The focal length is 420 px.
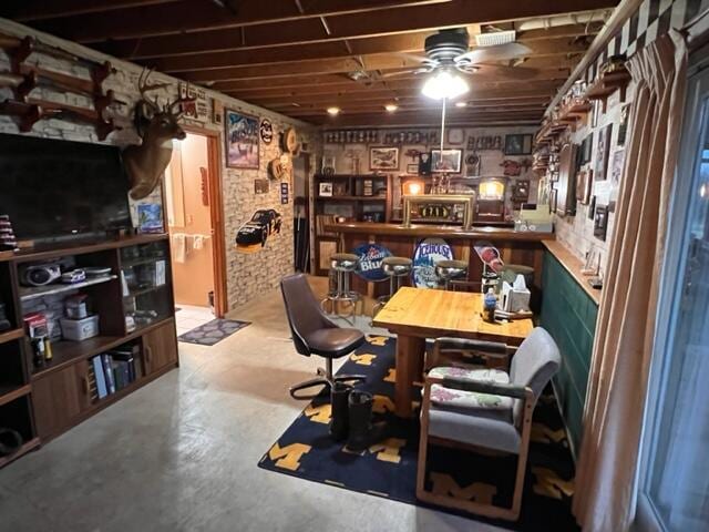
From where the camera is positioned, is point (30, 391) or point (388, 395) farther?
point (388, 395)

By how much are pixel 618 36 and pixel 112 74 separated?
3.68 metres

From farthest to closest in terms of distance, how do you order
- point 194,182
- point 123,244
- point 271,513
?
point 194,182 > point 123,244 > point 271,513

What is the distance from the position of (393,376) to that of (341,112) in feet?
13.4

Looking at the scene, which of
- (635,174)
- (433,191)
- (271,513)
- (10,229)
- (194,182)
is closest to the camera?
(635,174)

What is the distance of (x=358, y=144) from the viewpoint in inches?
298

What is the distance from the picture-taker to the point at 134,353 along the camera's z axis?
3.29 m

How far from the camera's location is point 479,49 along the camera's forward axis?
258 centimetres

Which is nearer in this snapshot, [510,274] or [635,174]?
[635,174]

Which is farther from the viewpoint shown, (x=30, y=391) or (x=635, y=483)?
(x=30, y=391)

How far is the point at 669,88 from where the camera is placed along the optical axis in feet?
4.74

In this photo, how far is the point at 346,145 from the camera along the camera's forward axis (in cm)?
762

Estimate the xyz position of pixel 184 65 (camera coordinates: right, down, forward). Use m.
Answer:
(-1.48, -1.74, 3.61)

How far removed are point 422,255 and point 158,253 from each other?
2.84 meters

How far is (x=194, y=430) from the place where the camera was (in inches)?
108

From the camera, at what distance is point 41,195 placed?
2818 mm

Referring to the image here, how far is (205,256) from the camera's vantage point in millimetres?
5320

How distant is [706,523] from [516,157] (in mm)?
6161

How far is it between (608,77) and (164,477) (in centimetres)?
320

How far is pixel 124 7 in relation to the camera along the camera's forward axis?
96.9 inches

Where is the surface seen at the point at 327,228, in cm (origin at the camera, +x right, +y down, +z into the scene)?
(-35, -48, 538)

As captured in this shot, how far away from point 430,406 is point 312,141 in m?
6.18

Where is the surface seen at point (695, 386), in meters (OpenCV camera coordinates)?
(1.35, 0.48, 1.65)
